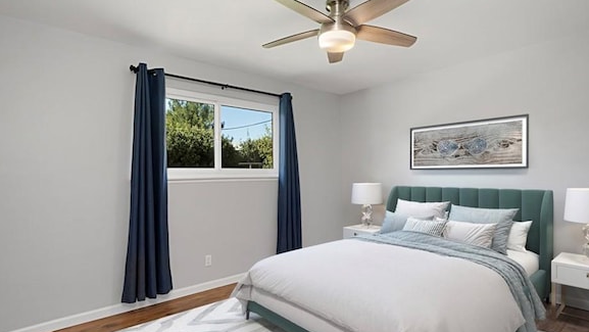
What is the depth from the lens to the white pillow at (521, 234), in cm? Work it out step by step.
Edge pixels: (523, 221), (516, 251)
Actual size across the line of sight ≈ 29.6 cm
Size in the image = √((523 - 516)² + (251 - 221)²) = 31 px
Focal length ≈ 330 px
Distance = focal length × actual size / size in the image = 330 × 29.6 / 31 = 315.1 cm
